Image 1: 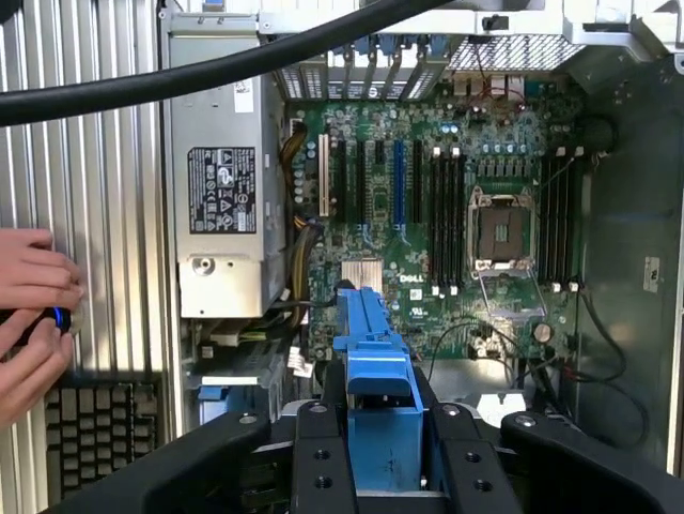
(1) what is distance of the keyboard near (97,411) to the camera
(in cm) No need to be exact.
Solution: 47
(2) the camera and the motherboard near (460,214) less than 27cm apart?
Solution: No.
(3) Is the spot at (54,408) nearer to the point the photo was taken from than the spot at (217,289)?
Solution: No.
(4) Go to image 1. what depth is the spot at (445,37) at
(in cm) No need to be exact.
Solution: 31
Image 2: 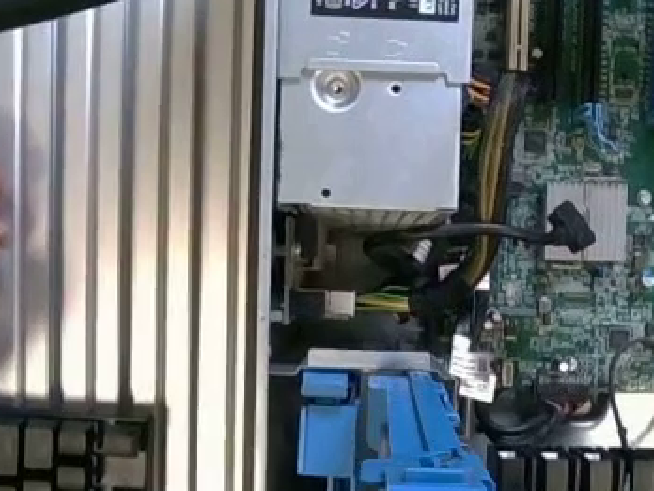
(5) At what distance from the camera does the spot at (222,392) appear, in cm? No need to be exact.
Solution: 42
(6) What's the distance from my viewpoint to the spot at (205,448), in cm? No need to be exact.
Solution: 42
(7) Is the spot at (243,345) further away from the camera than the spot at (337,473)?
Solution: Yes.
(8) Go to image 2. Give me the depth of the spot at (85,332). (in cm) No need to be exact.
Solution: 43
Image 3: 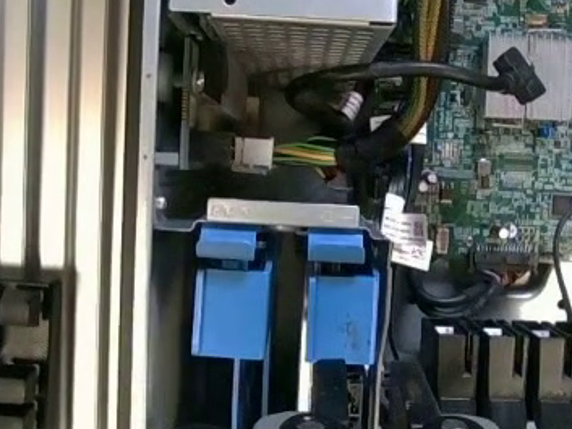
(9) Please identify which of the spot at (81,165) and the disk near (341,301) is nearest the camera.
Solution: disk near (341,301)
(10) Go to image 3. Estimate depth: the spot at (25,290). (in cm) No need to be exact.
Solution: 33
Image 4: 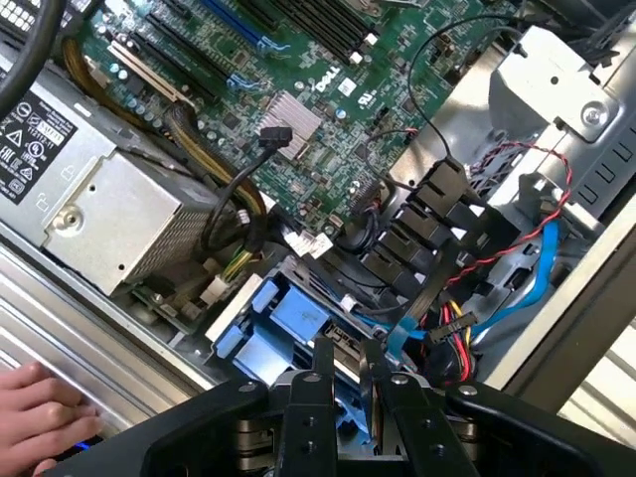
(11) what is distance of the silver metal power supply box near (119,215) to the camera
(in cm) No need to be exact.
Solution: 20
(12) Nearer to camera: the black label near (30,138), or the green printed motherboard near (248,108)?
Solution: black label
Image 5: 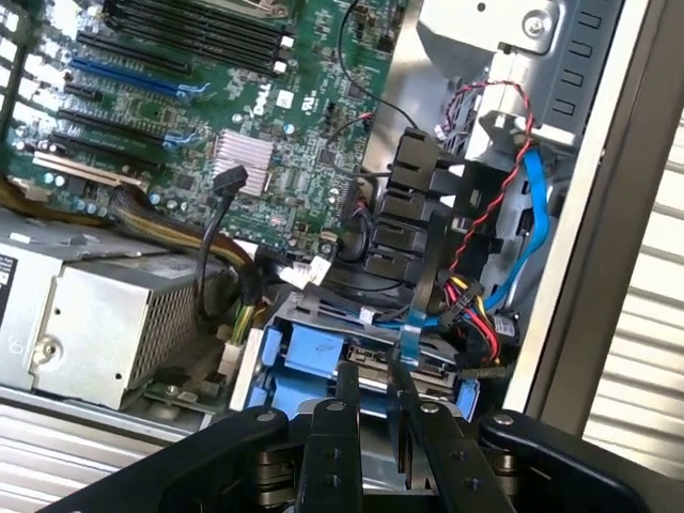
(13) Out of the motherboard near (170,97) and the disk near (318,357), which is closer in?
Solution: disk
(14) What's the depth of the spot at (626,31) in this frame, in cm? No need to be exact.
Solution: 20
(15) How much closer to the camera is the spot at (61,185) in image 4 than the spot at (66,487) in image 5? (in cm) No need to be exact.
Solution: 18
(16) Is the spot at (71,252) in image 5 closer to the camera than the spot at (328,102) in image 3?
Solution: Yes.
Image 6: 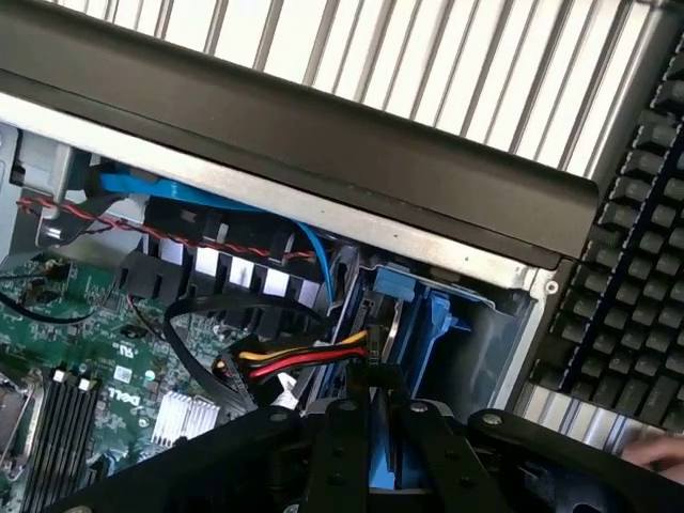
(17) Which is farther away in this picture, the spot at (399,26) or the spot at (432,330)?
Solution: spot at (399,26)
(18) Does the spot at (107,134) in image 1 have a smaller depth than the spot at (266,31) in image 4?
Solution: No.
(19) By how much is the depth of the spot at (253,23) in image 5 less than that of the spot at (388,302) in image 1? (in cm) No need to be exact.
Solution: 14
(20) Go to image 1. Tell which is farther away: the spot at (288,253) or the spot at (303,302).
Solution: spot at (288,253)
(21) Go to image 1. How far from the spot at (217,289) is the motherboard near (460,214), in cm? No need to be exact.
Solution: 28
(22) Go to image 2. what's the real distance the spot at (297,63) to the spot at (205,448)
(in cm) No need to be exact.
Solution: 25
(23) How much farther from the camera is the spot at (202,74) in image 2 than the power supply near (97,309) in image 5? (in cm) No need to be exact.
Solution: 23
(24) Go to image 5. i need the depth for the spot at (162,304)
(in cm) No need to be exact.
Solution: 22
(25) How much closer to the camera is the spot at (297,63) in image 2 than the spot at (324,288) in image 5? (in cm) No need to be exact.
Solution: 4
